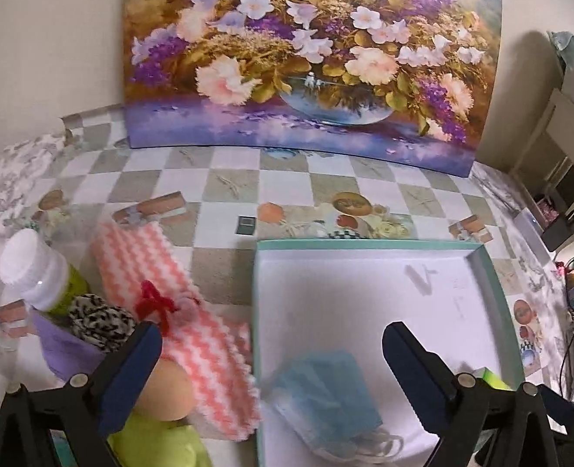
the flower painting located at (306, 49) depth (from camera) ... 29.5 centimetres
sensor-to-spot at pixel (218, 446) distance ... 15.7 centimetres
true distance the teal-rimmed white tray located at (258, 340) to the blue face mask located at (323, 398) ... 7.0 centimetres
